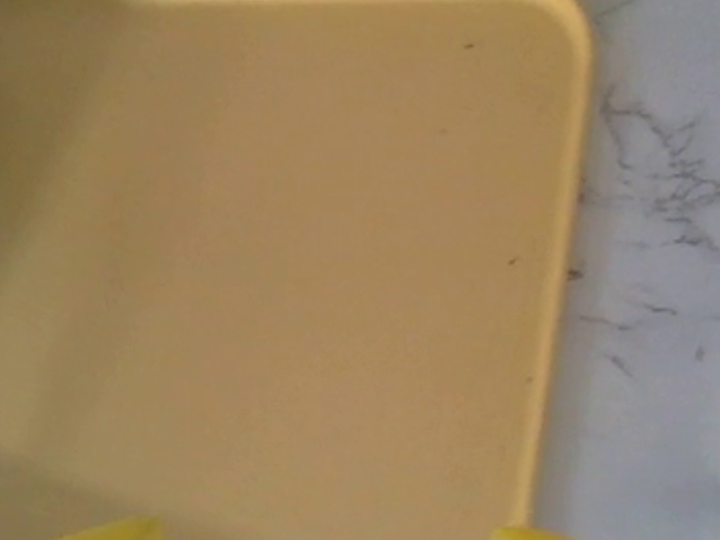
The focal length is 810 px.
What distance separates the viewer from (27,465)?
358 mm

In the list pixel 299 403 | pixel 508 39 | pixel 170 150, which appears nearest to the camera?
pixel 508 39

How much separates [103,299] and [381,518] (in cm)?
15.3

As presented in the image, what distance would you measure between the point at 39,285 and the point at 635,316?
0.256 meters

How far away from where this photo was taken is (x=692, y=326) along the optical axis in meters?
0.251

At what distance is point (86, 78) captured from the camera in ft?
1.177

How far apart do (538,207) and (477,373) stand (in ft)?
0.194

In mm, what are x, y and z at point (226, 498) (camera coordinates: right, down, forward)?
(-52, 89, 313)

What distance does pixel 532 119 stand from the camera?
10.73 inches

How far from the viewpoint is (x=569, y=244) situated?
0.851ft

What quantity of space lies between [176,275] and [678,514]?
20.3cm

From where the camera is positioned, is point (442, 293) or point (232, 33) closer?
point (442, 293)

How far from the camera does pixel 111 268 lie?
1.132 ft

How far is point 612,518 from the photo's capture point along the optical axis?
0.842 ft

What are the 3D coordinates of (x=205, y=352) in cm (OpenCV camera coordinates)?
(-6.2, 3.3, 32.1)

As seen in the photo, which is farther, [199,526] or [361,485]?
[199,526]

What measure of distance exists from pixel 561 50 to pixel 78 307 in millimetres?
227

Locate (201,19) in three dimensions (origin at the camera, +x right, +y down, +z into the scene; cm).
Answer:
(-6.7, -10.5, 33.3)

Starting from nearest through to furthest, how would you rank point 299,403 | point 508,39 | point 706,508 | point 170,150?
1. point 706,508
2. point 508,39
3. point 299,403
4. point 170,150

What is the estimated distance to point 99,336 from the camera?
0.345 m

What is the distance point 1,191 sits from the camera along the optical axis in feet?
1.237

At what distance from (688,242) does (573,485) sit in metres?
0.085

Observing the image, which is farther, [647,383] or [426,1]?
[426,1]
